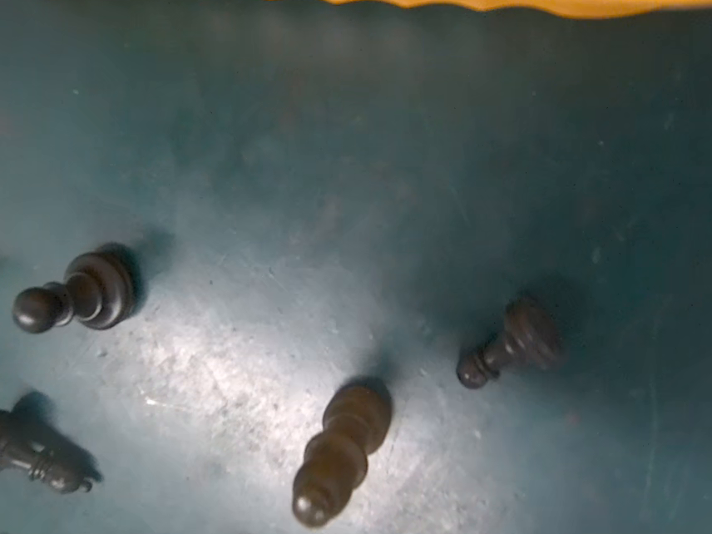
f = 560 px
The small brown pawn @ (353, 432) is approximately 0.6 inches in width.
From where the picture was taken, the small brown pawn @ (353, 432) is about 5.3 inches away.
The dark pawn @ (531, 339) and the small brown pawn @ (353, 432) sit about 1.8 inches from each other.
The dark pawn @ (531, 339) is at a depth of 5.0 inches.
